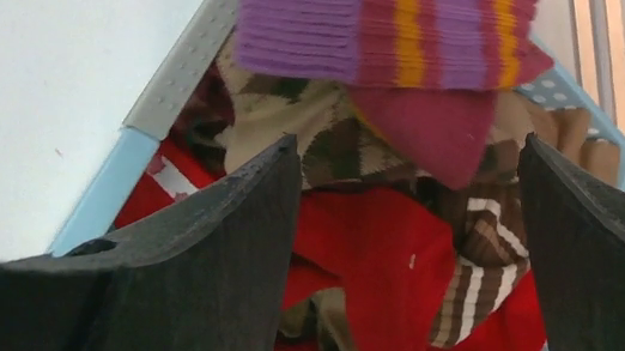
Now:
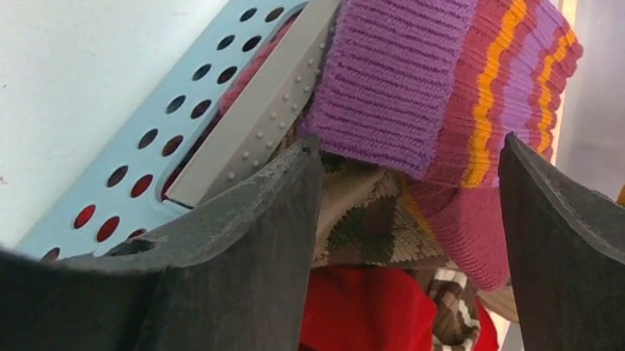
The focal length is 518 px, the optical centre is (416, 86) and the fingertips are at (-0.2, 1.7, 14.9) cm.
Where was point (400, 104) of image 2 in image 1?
[312, 17]
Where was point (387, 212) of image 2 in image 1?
[352, 132]
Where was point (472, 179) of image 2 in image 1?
[407, 77]
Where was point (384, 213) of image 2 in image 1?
[350, 133]
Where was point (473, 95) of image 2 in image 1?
[387, 1]
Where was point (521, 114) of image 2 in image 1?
[466, 18]
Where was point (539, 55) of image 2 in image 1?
out of view
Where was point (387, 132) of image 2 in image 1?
[307, 44]
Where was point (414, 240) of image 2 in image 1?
[379, 152]
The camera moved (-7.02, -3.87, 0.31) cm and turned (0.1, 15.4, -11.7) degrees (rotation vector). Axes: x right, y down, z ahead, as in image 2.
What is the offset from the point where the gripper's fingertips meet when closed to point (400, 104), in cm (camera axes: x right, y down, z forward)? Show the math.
Same point in image 1: (312, 17)
Lens distortion: small
Without the rotation = (312, 17) rotated by (-0.1, -15.4, 11.7) degrees = (174, -25)
Disparity in x = 174 - 400 = -226 px
Pixels from centre = 174 - 416 = -242 px
Depth = (focal length * move right - pixels from centre * move ahead) / disparity = (518 * (-7.02) - (-242) * 0.31) / (-226) = (-3636.36 - (-75.02)) / (-226) = -3561.34 / (-226) = 15.8 cm
Right of the camera = (x - centre x) * depth / focal length = (400 - 416) * 15.8 / 518 = -0.5 cm
Down from the camera = (y - centre y) * depth / focal length = (104 - 86) * 15.8 / 518 = 0.5 cm
From the fingertips = (right, down, depth) - fingertips = (-0.5, 0.5, 15.8) - (-0.2, 1.7, 14.9) = (-0.3, -1.2, 0.9) cm
If I closed now, would that point be between the fingertips? maybe
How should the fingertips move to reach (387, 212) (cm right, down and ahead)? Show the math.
Same point in image 1: (352, 132)
Lens distortion: small
Without the rotation = (352, 132) rotated by (-0.1, -15.4, 11.7) degrees = (194, 106)
Disparity in x = 194 - 387 = -193 px
Pixels from centre = 194 - 416 = -222 px
Depth = (focal length * move right - pixels from centre * move ahead) / disparity = (518 * (-7.02) - (-222) * 0.31) / (-193) = (-3636.36 - (-68.82)) / (-193) = -3567.54 / (-193) = 18.5 cm
Right of the camera = (x - centre x) * depth / focal length = (387 - 416) * 18.5 / 518 = -1.0 cm
Down from the camera = (y - centre y) * depth / focal length = (212 - 86) * 18.5 / 518 = 4.5 cm
From the fingertips = (right, down, depth) - fingertips = (-1.0, 4.5, 18.5) - (-0.2, 1.7, 14.9) = (-0.8, 2.8, 3.6) cm
If I closed now, would that point be between the fingertips? no
